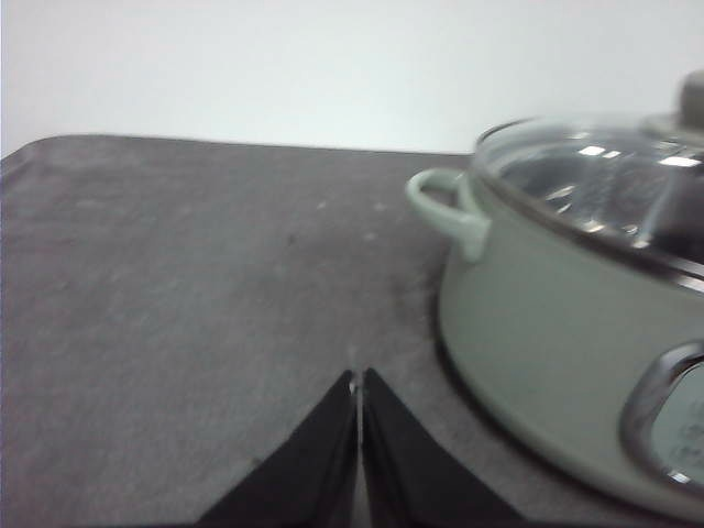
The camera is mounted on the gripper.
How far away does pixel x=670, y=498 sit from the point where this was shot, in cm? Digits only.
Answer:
22.1
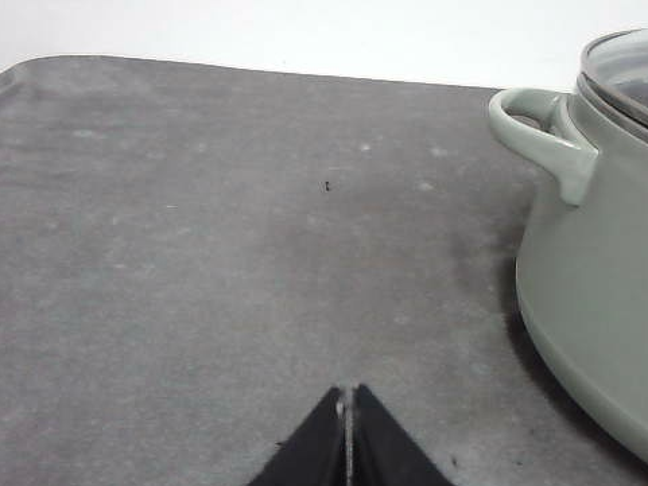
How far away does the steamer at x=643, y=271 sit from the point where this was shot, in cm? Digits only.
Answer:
21.7
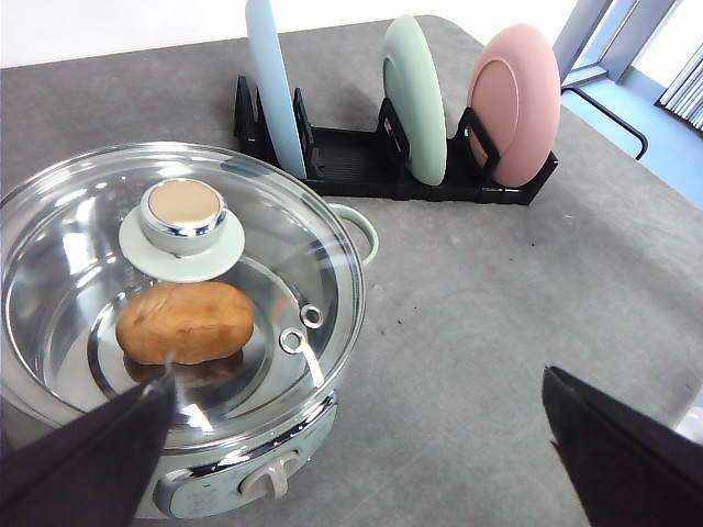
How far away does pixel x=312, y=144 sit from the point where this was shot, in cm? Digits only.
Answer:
61.2
